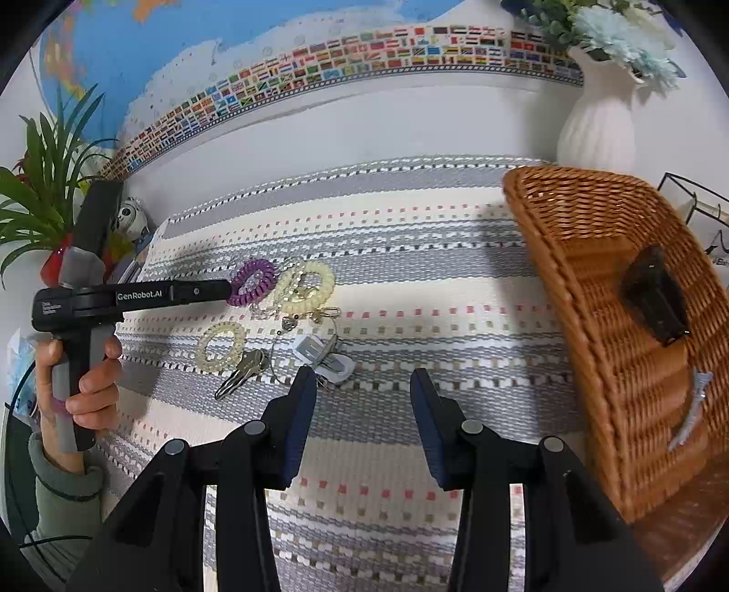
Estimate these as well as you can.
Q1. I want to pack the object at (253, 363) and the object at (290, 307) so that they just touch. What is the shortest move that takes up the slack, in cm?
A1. 4cm.

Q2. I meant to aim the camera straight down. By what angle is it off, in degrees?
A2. 39 deg.

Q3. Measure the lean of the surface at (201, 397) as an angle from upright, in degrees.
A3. 90 deg.

